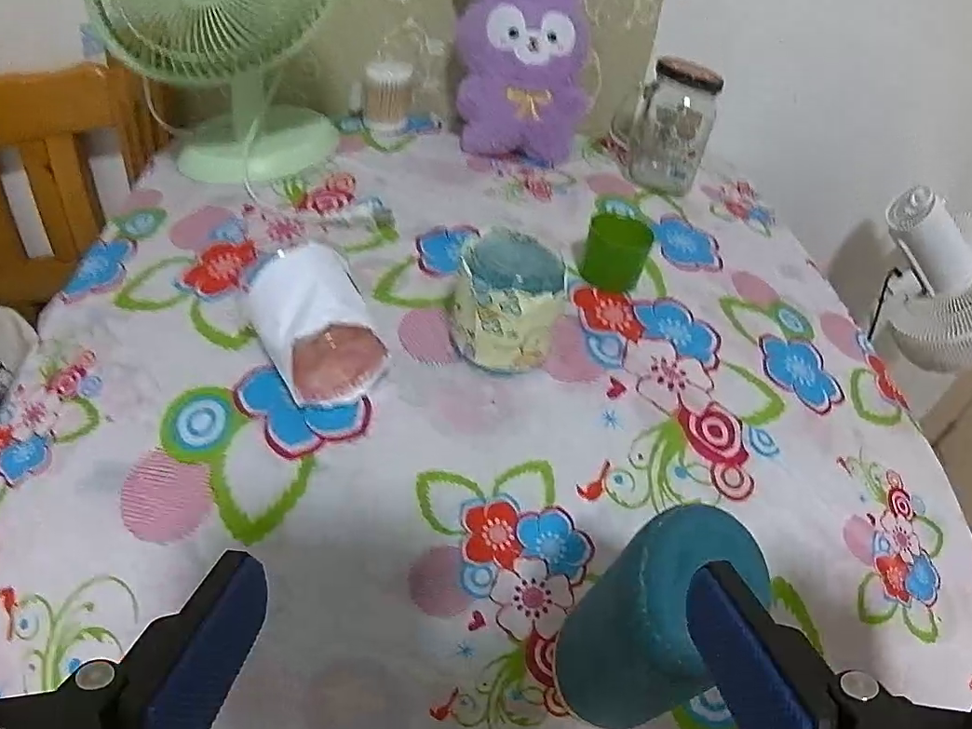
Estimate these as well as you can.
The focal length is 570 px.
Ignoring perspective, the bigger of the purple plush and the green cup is the purple plush.
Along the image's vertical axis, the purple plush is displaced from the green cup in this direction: up.
